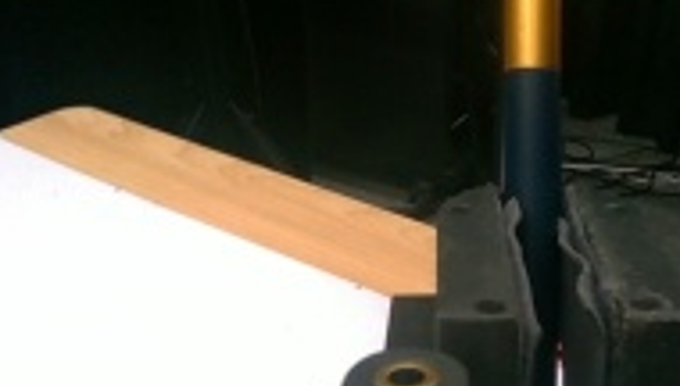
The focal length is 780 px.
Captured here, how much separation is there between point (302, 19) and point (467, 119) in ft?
1.442

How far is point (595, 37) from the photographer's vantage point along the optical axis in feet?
6.444

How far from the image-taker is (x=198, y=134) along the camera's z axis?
5.394ft

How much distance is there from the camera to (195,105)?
64.18 inches

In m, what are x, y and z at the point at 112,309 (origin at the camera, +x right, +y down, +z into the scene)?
(-0.113, 0.059, 0.419)

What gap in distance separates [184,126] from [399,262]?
1262 millimetres

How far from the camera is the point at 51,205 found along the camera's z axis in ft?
1.696

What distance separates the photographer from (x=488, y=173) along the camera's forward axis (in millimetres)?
1754

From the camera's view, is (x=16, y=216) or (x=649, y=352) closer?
(x=649, y=352)

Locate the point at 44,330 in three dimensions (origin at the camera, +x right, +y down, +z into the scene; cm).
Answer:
(-14.2, 6.8, 40.7)

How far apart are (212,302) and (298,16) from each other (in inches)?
46.98

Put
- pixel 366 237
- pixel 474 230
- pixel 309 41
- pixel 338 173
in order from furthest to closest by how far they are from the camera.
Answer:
1. pixel 338 173
2. pixel 309 41
3. pixel 366 237
4. pixel 474 230

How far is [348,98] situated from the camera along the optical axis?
1.631 metres

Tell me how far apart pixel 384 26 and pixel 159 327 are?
1.238 m

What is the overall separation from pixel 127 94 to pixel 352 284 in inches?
50.03

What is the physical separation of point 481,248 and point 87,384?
32.2 cm

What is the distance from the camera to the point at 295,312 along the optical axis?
40.6cm

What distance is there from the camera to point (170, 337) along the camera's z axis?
397mm

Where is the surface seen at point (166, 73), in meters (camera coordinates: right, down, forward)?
(-0.339, -0.241, 1.641)

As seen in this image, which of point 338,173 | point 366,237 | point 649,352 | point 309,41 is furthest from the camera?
point 338,173

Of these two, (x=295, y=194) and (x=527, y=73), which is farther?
(x=295, y=194)

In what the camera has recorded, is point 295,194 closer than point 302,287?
No

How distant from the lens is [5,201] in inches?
20.59
